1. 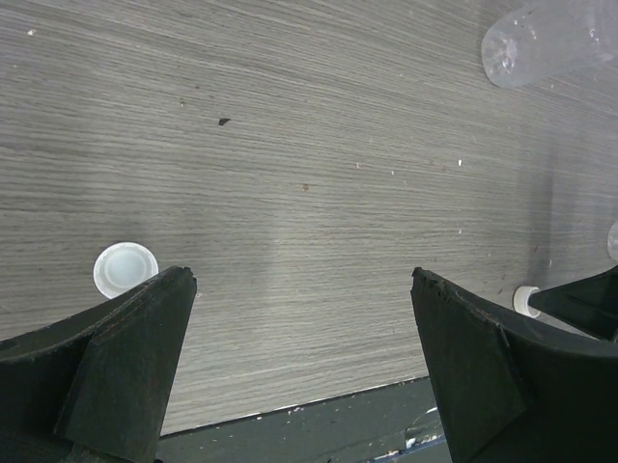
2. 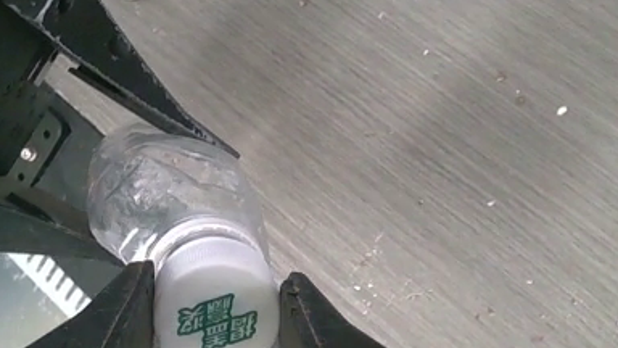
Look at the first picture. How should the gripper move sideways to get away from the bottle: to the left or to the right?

left

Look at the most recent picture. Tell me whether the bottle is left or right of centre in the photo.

left

